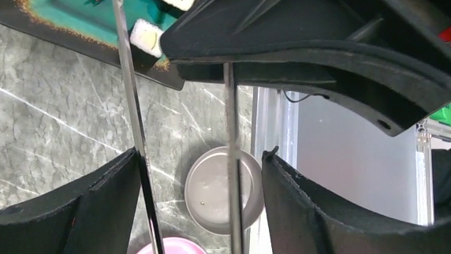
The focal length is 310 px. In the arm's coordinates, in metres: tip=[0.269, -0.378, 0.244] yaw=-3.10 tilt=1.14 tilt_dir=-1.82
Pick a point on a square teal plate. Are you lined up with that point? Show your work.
Square teal plate: pixel (39, 0)
Where the gripper would land if it went straight down: (100, 164)
Error right in the picture ≈ -0.077 m
Error up in the picture ≈ 0.162 m
Picture right, in the arm's axes = (cos(yaw), sin(yaw)) = (cos(-3.10), sin(-3.10)) = (-0.999, -0.042)
Picture up, in the arm's axes = (-sin(yaw), cos(yaw)) = (0.042, -0.999)
Move = error right · picture right + error up · picture up = -0.077 · (-0.999, -0.042) + 0.162 · (0.042, -0.999) = (0.084, -0.159) m
New position = tip + move = (0.269, -0.378) + (0.084, -0.159) = (0.353, -0.537) m
Length of the move = √(0.084² + (-0.159)²) = 0.180 m
Lined up (within 0.02 m)? 0.180 ≥ 0.02, so no
